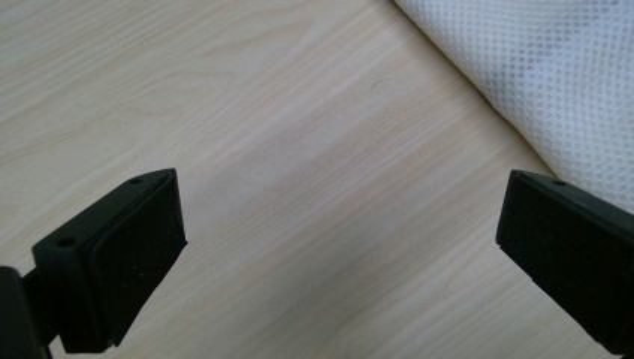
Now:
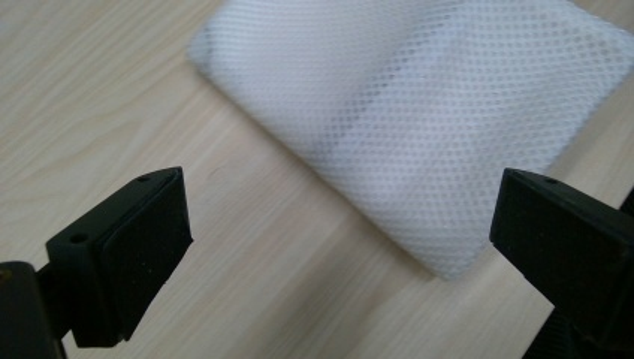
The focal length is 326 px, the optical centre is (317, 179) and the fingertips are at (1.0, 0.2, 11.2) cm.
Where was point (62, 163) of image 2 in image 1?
[233, 47]
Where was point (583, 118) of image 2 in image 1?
out of view
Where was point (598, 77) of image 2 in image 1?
out of view
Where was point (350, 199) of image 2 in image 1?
[522, 132]
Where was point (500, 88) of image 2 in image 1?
out of view
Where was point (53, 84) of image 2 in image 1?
out of view
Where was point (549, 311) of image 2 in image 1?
out of view
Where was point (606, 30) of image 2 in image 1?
out of view
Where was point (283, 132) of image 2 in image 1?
[460, 53]
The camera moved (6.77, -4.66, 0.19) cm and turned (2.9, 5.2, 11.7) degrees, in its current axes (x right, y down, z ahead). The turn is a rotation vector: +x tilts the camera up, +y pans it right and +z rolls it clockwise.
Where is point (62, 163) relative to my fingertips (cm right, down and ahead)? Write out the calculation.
In image 1: (233, 47)
Lens distortion: small
With the camera's turn undone = (233, 47) rotated by (-2.9, -5.2, -11.7) degrees = (179, 85)
Parallax in x = 179 - 62 = 117 px
Pixels from centre = 179 - 317 = -138 px
Depth = (focal length * move right - pixels from centre * move ahead) / parallax = (326 * 6.77 - (-138) * 0.19) / 117 = (2207.02 - (-26.22)) / 117 = 2233.24 / 117 = 19.1 cm
Right of the camera ~ -15.1 cm
Down from the camera ~ -1.0 cm
Offset = (right, down, depth) - fingertips = (-15.1, -1.0, 19.1) - (1.0, 0.2, 11.2) = (-16.1, -1.2, 7.9) cm
If I closed now, would that point be between the fingertips? no
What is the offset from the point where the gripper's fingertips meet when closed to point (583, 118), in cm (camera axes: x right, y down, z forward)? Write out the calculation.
In image 1: out of view, so can't triangulate
Depth ~ 17.5 cm
Right of the camera ~ 14.5 cm
Down from the camera ~ -3.3 cm
Offset = (right, down, depth) - fingertips = (14.5, -3.3, 17.5) - (1.0, 0.2, 11.2) = (13.5, -3.5, 6.3) cm
If I closed now, would that point be between the fingertips? no
